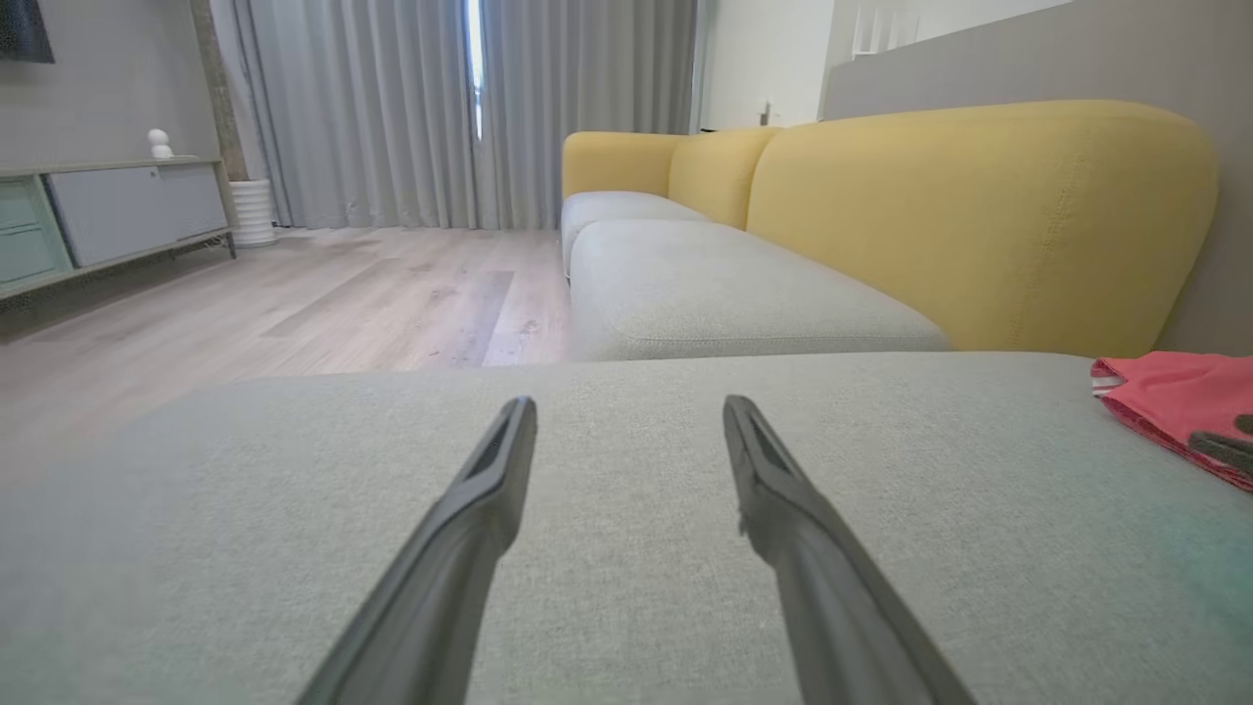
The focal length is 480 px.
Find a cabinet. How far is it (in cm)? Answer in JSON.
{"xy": [109, 211], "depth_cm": 163.4}
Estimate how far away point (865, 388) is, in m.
0.41
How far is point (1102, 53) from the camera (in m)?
0.77
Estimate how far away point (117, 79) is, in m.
2.00
